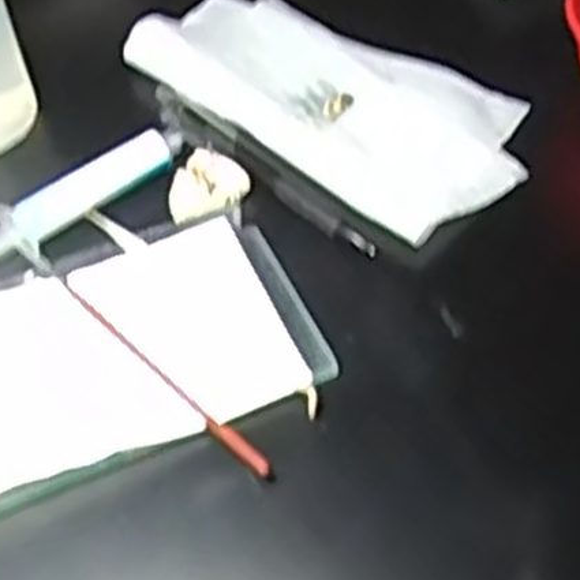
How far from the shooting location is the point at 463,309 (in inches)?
16.87

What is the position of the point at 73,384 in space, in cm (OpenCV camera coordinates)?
(-8.2, 3.6, 41.6)

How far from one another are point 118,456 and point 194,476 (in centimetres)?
2.9

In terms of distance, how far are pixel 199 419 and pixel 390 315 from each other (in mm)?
88

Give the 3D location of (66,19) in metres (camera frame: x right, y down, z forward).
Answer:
(-0.126, -0.153, 0.619)

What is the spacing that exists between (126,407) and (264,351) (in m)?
0.055

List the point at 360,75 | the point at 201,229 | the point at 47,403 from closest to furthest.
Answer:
the point at 47,403 < the point at 201,229 < the point at 360,75

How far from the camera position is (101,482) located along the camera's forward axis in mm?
389

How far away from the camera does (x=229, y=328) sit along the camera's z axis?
42.4 centimetres

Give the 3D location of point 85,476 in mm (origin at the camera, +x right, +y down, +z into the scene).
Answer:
(-72, 66, 389)

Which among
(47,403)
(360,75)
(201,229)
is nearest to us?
(47,403)

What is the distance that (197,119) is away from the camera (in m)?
0.508

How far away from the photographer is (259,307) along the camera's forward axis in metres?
0.430

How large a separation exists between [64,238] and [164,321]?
67 mm

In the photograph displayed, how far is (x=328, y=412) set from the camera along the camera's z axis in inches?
15.81

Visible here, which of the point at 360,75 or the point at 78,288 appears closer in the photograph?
the point at 78,288

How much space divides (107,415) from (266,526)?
0.248ft

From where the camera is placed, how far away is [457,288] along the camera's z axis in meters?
0.437

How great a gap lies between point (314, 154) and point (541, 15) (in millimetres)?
151

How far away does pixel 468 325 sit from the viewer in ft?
1.380

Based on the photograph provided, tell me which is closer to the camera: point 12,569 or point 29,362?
point 12,569

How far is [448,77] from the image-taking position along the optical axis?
20.30 inches
